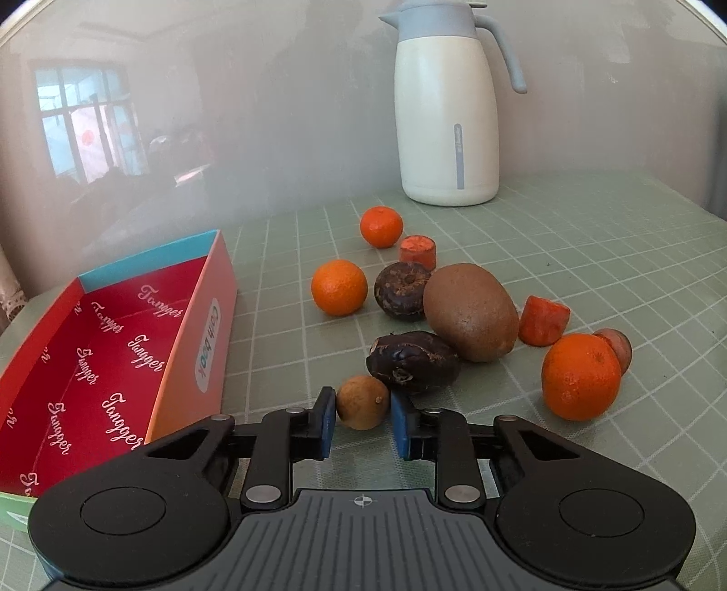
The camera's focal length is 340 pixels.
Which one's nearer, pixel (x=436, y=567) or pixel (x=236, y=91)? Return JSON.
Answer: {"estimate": "pixel (x=436, y=567)"}
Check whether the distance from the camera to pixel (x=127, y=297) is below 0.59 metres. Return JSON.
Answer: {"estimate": true}
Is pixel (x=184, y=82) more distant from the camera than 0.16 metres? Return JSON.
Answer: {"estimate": true}
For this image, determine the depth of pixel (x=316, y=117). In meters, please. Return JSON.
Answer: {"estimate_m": 0.412}
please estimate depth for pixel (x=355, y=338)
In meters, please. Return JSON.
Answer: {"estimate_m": 0.220}
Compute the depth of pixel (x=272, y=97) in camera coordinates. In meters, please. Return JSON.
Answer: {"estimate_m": 0.385}
